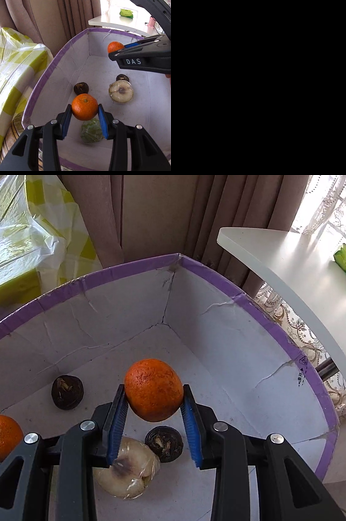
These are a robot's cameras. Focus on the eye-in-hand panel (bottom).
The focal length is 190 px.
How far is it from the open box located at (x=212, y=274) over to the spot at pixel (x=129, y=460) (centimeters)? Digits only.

19.1

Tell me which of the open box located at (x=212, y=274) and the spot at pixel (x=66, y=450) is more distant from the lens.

open box located at (x=212, y=274)

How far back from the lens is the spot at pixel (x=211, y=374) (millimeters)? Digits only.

243

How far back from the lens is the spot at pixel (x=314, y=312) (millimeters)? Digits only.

166

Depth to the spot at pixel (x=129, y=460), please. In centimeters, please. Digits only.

14.8

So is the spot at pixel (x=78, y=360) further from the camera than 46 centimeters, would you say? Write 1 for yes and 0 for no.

0

